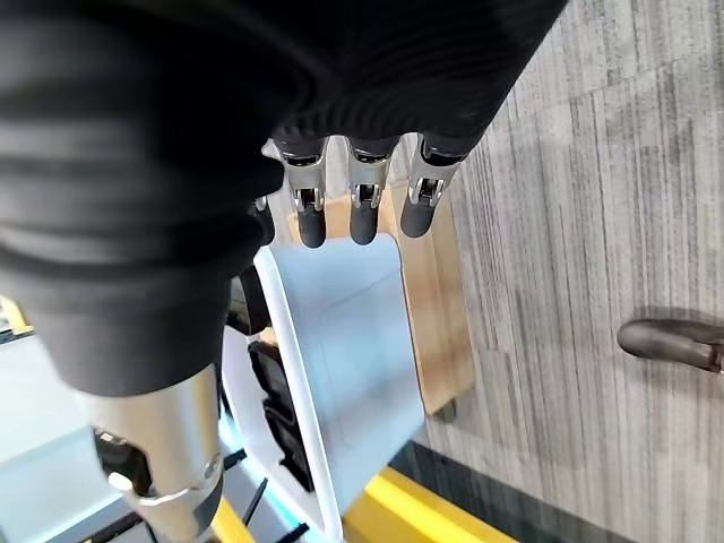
What is the true 3D distance from point 546,282 to point 341,422? Reply in plain English.
Answer: Going straight from point 546,282 to point 341,422 covers 40.8 centimetres.
How far from the camera would you say point 546,282 is? Reply in plain English.
Answer: The depth of point 546,282 is 59.7 centimetres.
Let me know the depth of point 341,422. Reply in plain English.
Answer: In this image, the depth of point 341,422 is roughly 48.2 centimetres.
whats closer to the camera point 301,492 or point 50,156
Reply in plain English.
Answer: In this photo, of point 301,492 and point 50,156, the one closer to the camera is point 50,156.
Estimate depth: point 527,505. Reply in plain English.
Answer: Point 527,505 is at a depth of 76.1 centimetres.
Looking at this photo, is point 391,104 farther from the camera than point 425,406?
Answer: no
What's the as-the-crow-flies distance from point 50,156 to point 425,406? Reply in plain English.
Answer: Going straight from point 50,156 to point 425,406 covers 69.2 centimetres.
